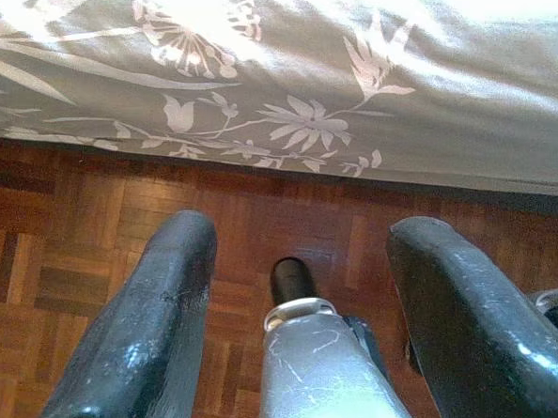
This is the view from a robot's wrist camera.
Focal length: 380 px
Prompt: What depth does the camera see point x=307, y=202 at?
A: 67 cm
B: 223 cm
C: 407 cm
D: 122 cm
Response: A

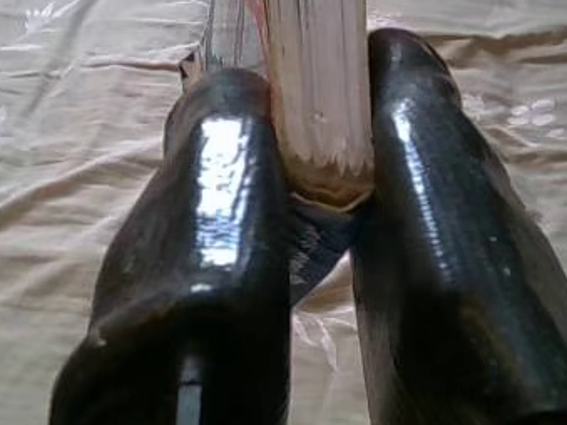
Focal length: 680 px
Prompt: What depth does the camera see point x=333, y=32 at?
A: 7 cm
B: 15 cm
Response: A

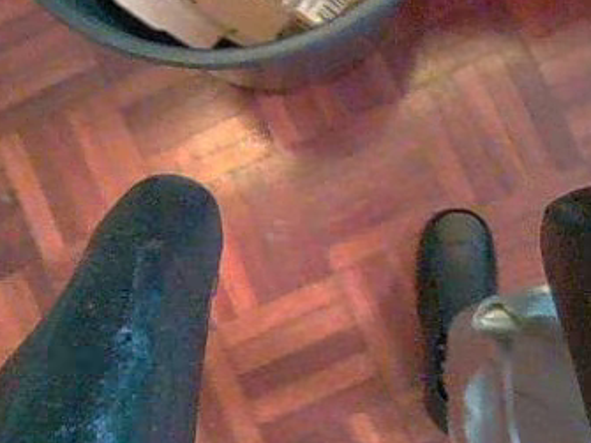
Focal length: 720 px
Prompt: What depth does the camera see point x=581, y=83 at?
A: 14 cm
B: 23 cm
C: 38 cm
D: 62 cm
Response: D

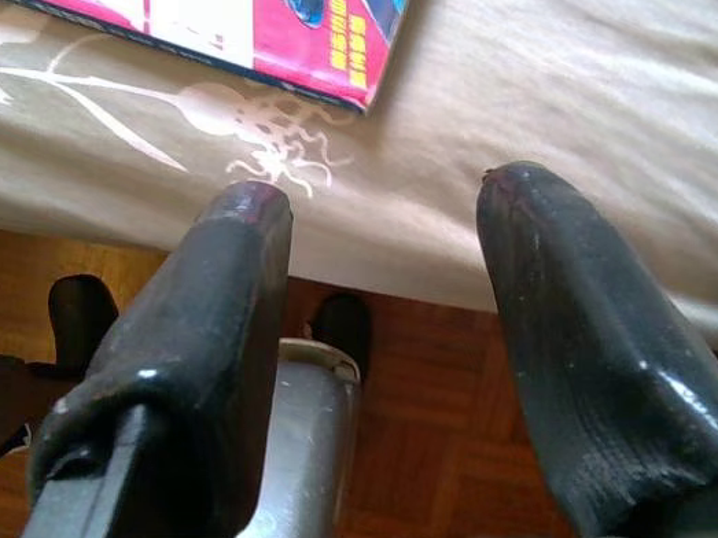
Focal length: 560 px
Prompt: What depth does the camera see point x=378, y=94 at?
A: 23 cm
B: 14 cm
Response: A

